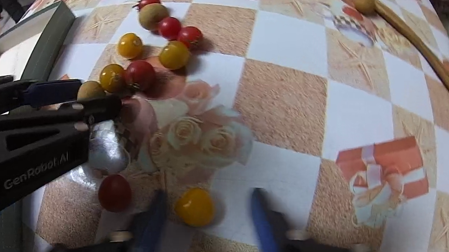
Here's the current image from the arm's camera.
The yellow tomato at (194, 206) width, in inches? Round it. roughly 1 inch
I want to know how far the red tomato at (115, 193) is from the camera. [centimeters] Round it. roughly 12 centimeters
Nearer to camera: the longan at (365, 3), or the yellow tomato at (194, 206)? the yellow tomato
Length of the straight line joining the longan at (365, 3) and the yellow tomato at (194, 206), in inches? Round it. roughly 10 inches
